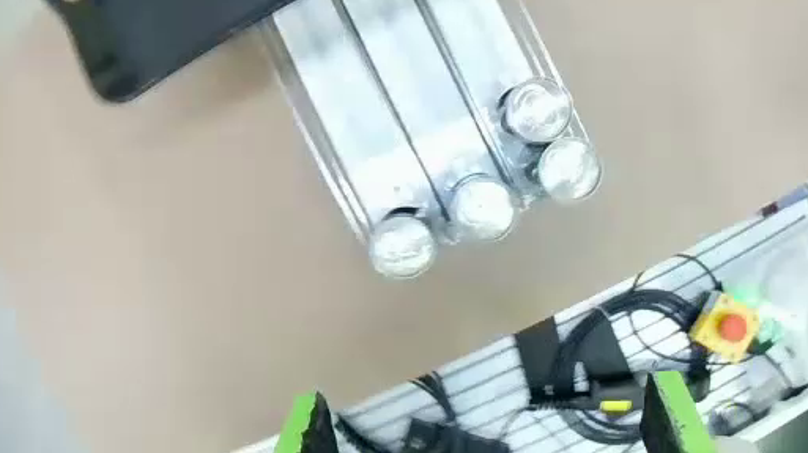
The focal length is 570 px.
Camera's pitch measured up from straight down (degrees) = 9
